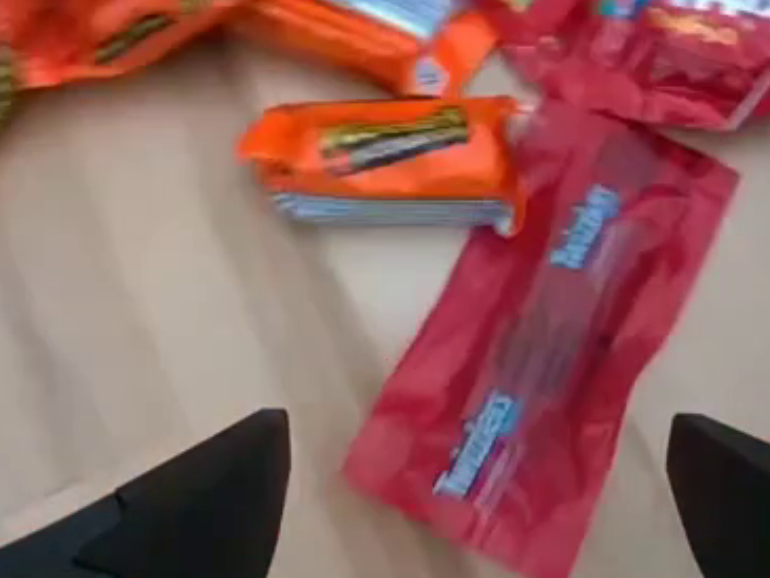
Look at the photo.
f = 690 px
- In gripper-forward terms, how far away is the red packet at (484, 448) from the tips? Reply in plain English.
- It's 3.6 cm.
